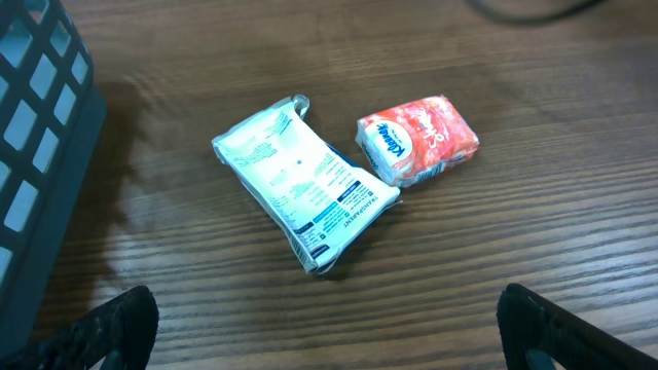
left or right of the gripper, the orange-and-white packet @ column 416, row 139?
Right
From the tips of the fingers, how far forward along the approach axis is the white pouch @ column 323, row 198?
11.6 cm
lateral offset of the white pouch @ column 323, row 198 from the gripper fingers?
Left: 0.4 cm
Teleop check — nudging the hand 8 cm forward, would it still be short of the orange-and-white packet @ column 416, row 139?
Yes
